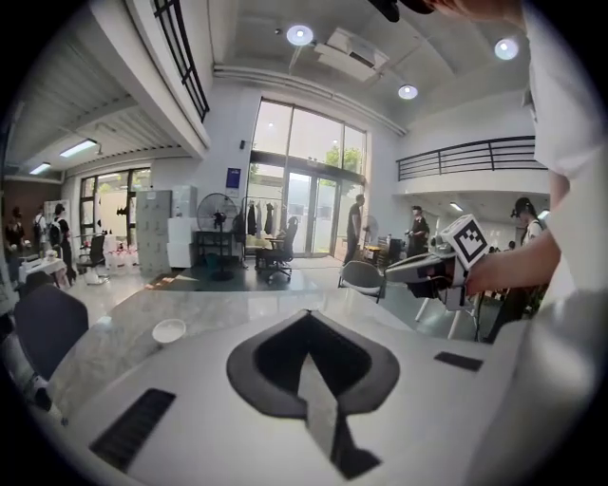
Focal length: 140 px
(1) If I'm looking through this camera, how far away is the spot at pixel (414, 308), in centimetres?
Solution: 171.3cm or so.
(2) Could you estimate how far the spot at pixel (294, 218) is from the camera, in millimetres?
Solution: Approximately 2559mm.
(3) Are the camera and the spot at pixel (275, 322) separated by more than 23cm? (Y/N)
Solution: Y
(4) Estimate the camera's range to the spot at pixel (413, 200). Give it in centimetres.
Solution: Roughly 460.5cm.
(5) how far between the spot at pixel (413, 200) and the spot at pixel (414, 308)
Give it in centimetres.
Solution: 459.1cm
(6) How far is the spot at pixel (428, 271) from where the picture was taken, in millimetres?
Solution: The spot at pixel (428, 271) sits about 197mm away.
